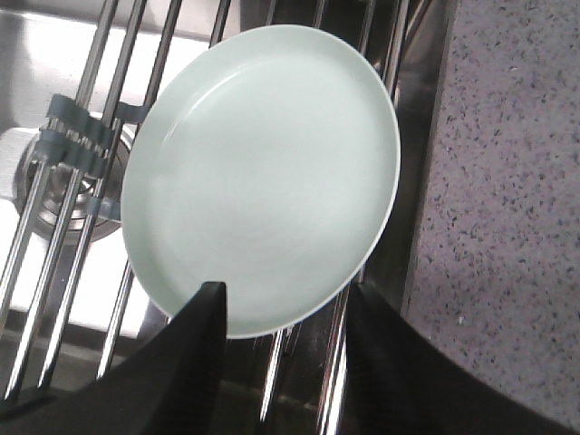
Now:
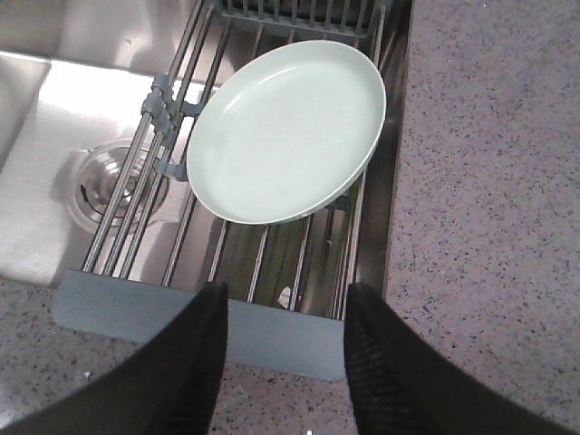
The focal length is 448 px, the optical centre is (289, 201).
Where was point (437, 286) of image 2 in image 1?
out of view
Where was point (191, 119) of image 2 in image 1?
[133, 127]
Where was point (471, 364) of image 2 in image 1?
out of view
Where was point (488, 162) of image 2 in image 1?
[561, 259]
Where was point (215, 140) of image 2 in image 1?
[162, 167]
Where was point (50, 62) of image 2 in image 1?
out of view
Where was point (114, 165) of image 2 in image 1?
hidden
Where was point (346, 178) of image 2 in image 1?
[332, 288]
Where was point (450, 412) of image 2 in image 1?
on the gripper
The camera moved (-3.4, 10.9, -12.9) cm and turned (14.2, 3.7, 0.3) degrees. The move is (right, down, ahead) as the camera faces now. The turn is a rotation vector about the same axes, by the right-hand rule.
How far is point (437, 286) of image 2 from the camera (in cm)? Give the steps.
In image 1: out of view, so can't triangulate
Estimated depth ≈ 29.3 cm
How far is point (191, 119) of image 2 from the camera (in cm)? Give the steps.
In image 1: (133, 127)
Lens distortion: small
With the camera's turn undone = (133, 127) rotated by (-14.2, -3.7, -0.3) degrees = (101, 239)
Shift in y = 239 - 119 = 120 px
Pixels from centre = 239 - 201 = 38 px
Depth = (focal length * move down - pixels from centre * move ahead) / shift = (448 * 10.9 - 38 * (-12.9)) / 120 = (4883.2 - (-490.2)) / 120 = 5373.4 / 120 = 44.8 cm
